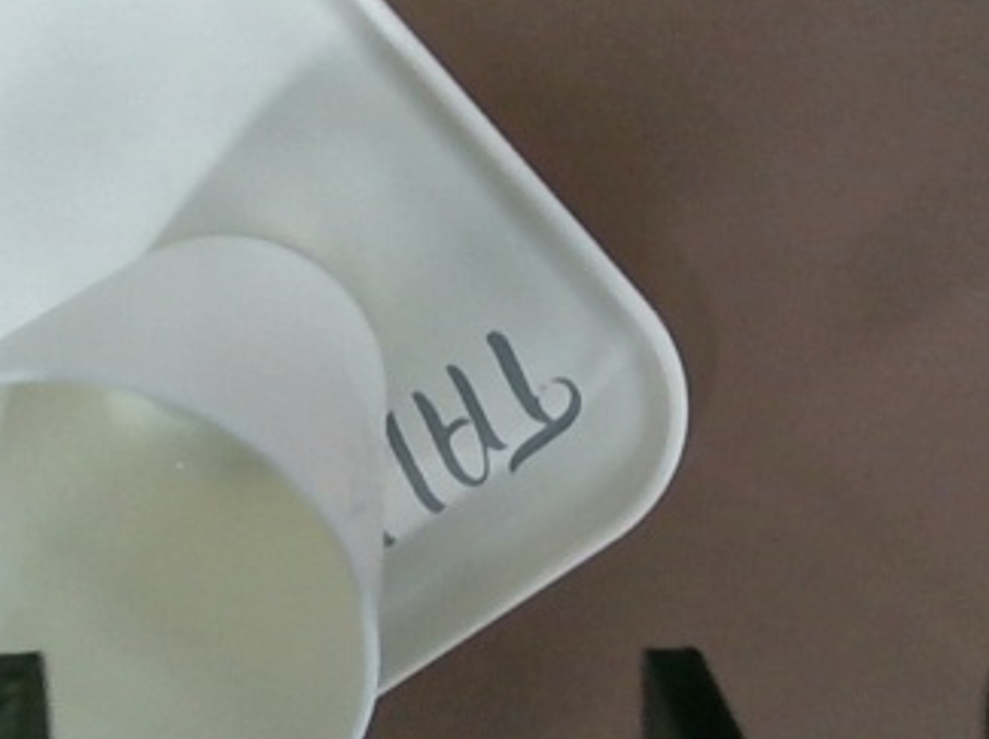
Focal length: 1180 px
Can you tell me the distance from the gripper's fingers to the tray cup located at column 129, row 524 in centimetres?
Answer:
6
